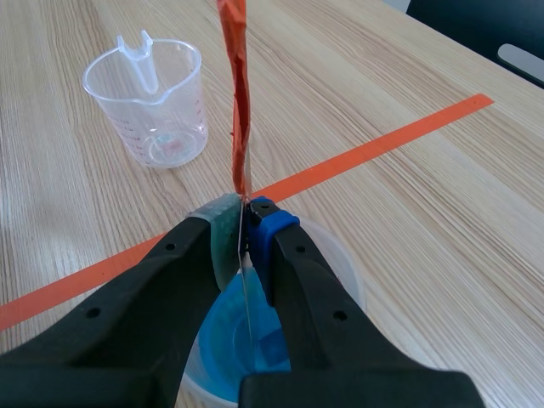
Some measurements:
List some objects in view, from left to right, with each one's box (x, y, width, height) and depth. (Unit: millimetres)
- orange tape: [0, 234, 164, 97]; 246 mm
- clear measuring cup: [82, 31, 125, 137]; 316 mm
- blue plastic cup: [183, 218, 183, 190]; 197 mm
- orange tape: [255, 94, 238, 107]; 296 mm

